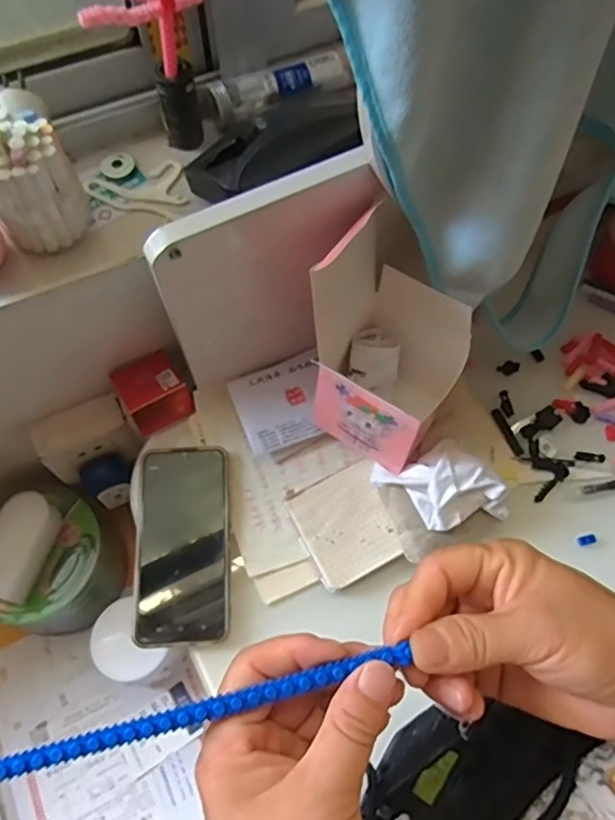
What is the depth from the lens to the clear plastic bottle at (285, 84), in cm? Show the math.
Edges: (202, 108), (347, 62)
Physical size across the view ≈ 12.3 cm
Apparent size = √((347 − 202)² + (108 − 62)²) = 152 px
Focal length ≈ 600 px
Distance = focal length × physical size / apparent size = 600 × 12.3 / 152 = 48.6 cm
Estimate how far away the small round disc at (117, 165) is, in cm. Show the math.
Edges: (99, 166), (136, 166)
Physical size across the view ≈ 2.8 cm
Apparent size = 136 − 99 = 37 px
Distance = focal length × physical size / apparent size = 600 × 2.8 / 37 = 45.4 cm
